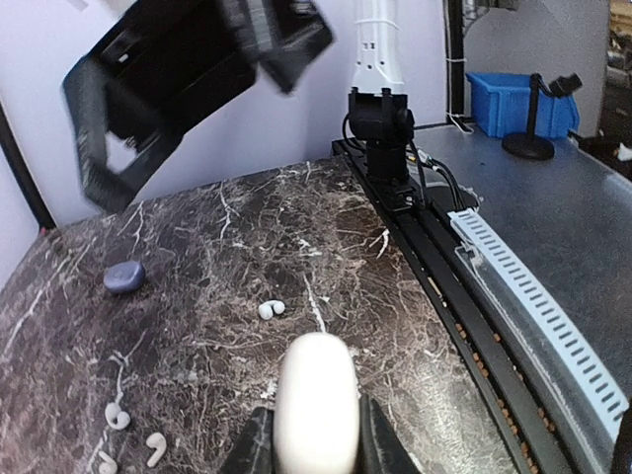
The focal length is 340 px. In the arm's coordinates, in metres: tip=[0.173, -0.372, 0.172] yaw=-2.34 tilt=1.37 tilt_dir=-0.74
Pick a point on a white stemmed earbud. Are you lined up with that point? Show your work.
White stemmed earbud: at (117, 419)
Spot straight below the gripper: (316, 418)
Gap right in the picture ≈ -0.208 m
Gap up in the picture ≈ 0.063 m
Picture right, in the arm's axes = (cos(yaw), sin(yaw)) = (cos(-2.34), sin(-2.34)) = (-0.696, -0.718)
Picture up, in the arm's axes = (-sin(yaw), cos(yaw)) = (0.718, -0.696)
Move = gap right * picture right + gap up * picture up = -0.208 * (-0.696, -0.718) + 0.063 * (0.718, -0.696) = (0.190, 0.105) m
New position = tip + move = (0.173, -0.372) + (0.190, 0.105) = (0.363, -0.267) m
Distance to move = sqrt(0.190^2 + 0.105^2) = 0.217 m
Lined up (within 0.02 m)? 0.217 >= 0.02, so no
